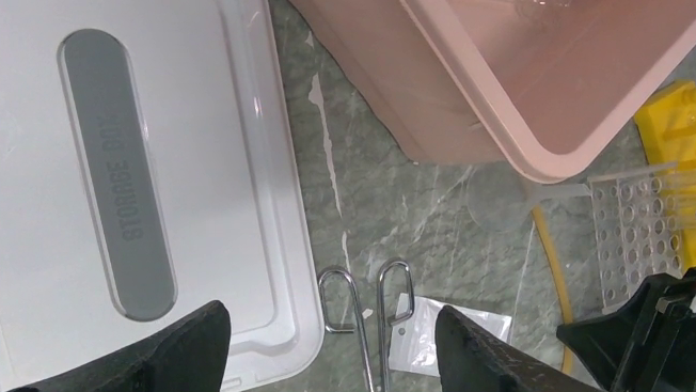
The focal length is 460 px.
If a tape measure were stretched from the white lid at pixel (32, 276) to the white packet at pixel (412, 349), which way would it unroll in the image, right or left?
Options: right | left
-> right
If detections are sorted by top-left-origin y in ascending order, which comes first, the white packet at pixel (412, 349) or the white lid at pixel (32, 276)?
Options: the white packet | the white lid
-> the white lid
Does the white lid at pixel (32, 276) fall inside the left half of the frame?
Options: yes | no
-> yes
